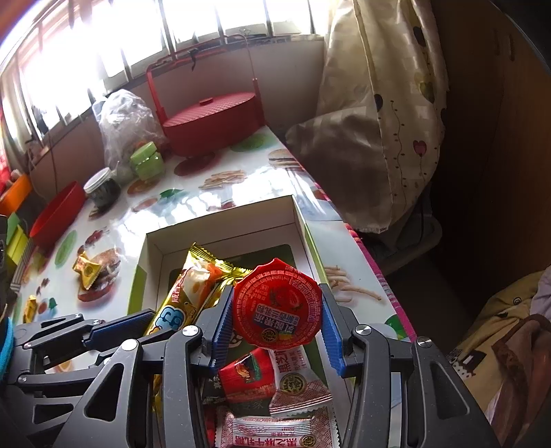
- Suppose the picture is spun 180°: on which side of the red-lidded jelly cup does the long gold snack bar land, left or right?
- right
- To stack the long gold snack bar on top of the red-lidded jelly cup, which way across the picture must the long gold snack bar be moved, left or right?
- right
